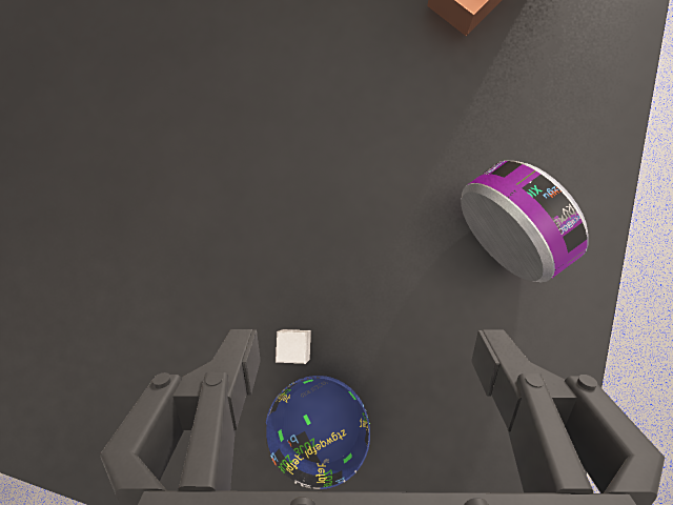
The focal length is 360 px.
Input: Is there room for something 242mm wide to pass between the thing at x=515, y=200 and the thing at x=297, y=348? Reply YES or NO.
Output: NO.
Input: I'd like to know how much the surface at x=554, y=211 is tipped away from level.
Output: Approx. 7 degrees.
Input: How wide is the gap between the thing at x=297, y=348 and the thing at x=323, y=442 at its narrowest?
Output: Approx. 10mm.
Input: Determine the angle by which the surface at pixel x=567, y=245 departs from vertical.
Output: Approx. 52 degrees.
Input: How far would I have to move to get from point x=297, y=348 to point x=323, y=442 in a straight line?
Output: Approx. 78mm.
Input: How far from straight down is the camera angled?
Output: Approx. 9 degrees.
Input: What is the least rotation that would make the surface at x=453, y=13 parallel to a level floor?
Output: Approx. 90 degrees.
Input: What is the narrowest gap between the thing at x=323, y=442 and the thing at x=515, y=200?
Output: Approx. 149mm.
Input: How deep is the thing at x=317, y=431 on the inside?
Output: Approx. 22mm.
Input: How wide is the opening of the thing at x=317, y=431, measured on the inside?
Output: Approx. 75mm.
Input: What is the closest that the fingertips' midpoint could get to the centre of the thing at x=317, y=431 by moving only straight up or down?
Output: Approx. 87mm.
